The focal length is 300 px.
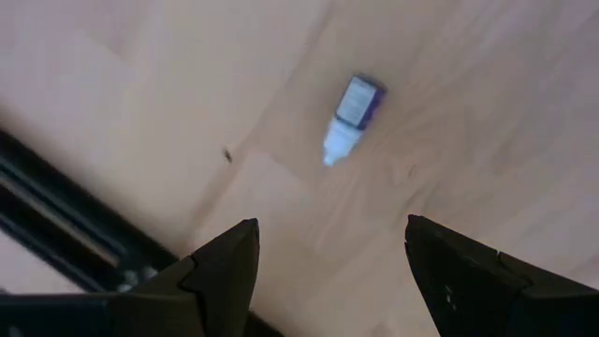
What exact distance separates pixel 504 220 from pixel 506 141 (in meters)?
0.048

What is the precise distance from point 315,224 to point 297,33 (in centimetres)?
11.9

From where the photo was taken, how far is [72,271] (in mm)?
262

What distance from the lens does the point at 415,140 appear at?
0.562 ft

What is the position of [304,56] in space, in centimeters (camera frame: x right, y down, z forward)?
(0.1, -6.4, 16.9)

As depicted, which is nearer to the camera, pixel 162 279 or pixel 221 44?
pixel 162 279

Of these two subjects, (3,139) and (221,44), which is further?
(3,139)

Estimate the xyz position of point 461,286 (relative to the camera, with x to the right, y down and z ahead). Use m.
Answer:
(0.039, 0.028, 0.073)

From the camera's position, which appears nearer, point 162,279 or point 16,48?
point 162,279

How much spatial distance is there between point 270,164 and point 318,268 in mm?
84

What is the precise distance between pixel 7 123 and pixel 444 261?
323 mm

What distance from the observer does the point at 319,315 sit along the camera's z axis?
23.4 cm

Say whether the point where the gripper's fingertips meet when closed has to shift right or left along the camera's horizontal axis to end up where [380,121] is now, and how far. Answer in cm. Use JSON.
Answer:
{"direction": "right", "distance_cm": 3.4}

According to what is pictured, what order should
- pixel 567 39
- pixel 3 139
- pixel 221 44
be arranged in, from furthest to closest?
pixel 3 139 > pixel 221 44 > pixel 567 39

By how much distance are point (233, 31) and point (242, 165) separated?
82 millimetres

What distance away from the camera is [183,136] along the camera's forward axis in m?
0.206

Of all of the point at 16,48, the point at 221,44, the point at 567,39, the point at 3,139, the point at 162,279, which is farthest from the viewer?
the point at 3,139

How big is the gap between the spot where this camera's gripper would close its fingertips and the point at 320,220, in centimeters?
9.6

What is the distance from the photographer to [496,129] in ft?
0.523

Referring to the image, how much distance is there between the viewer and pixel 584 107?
146 millimetres

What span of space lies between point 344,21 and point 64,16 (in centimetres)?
18.2

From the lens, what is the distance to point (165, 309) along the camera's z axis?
0.048 metres

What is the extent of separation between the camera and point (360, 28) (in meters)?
0.158

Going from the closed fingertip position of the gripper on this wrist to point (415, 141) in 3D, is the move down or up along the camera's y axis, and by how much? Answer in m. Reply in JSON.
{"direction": "up", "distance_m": 0.036}

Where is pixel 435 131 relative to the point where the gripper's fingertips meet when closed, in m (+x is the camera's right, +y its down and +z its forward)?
(0.064, -0.041, 0.058)

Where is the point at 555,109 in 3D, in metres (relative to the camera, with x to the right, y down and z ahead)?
(0.126, -0.031, 0.149)

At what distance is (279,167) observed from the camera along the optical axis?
0.647ft
